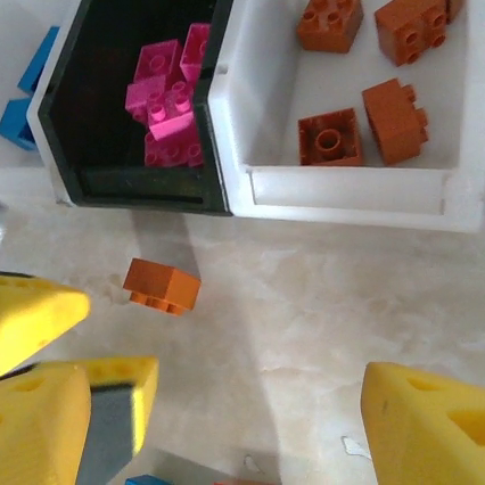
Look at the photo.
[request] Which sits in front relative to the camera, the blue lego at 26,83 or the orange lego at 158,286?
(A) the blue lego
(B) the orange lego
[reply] B
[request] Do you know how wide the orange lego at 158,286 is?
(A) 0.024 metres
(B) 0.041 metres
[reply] A
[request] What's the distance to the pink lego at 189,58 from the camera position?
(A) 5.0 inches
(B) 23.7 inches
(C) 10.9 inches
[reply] C
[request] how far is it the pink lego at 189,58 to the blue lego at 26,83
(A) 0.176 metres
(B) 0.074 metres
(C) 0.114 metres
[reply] A
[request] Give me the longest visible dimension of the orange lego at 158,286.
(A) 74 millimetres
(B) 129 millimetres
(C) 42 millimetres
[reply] C
